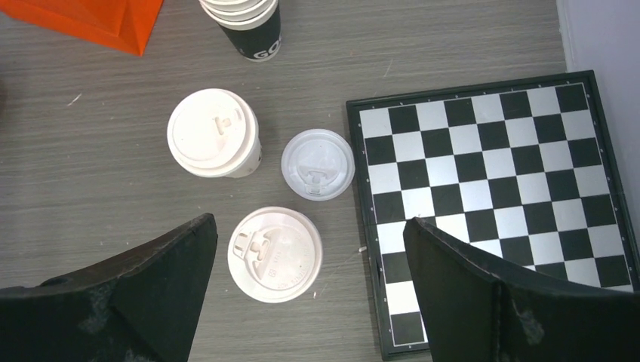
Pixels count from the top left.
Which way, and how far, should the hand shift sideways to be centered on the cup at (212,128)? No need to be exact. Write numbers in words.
left by four inches
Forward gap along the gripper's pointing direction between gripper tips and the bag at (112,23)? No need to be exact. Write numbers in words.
thirteen inches
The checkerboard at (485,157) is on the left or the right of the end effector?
right
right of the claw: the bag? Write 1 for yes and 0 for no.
0
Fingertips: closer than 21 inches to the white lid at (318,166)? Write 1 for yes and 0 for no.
1
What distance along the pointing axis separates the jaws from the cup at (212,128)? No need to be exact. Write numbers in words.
six inches
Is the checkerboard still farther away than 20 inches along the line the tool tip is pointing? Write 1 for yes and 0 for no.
0
